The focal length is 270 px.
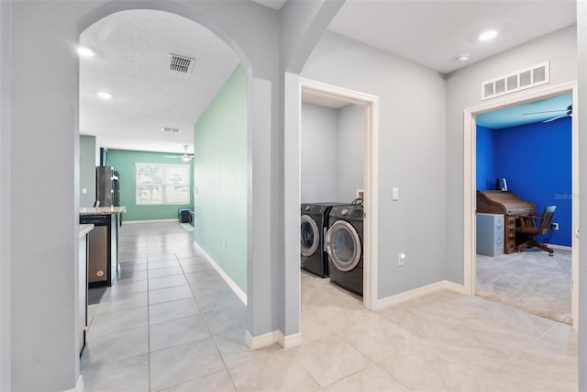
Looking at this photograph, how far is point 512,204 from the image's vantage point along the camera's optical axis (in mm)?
5059

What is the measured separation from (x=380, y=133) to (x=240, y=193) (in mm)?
1536

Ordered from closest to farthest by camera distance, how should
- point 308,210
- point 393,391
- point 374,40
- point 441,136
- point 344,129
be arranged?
point 393,391 < point 374,40 < point 441,136 < point 308,210 < point 344,129

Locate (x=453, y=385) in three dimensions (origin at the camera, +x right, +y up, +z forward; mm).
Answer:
(928, -1095, 1544)

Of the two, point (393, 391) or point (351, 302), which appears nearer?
point (393, 391)

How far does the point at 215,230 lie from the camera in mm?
3820

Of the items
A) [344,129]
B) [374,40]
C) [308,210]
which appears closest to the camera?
[374,40]

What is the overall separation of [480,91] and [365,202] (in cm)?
171

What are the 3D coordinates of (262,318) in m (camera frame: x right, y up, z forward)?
(-0.22, -0.88, 1.92)

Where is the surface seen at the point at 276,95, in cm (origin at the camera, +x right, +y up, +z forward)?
(-12, 73, 193)

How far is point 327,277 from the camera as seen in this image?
11.4ft

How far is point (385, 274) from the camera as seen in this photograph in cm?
261

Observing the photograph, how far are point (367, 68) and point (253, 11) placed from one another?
3.85 feet

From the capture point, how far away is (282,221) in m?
1.92

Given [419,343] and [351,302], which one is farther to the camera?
[351,302]

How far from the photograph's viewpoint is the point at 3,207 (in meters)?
1.20

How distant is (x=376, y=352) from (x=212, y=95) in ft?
11.7

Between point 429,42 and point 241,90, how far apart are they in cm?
185

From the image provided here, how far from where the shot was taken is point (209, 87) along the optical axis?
3469 millimetres

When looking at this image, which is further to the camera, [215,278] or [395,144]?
[215,278]

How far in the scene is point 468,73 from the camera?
288 centimetres

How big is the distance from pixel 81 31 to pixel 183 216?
26.4 ft

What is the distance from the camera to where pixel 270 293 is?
1946 millimetres
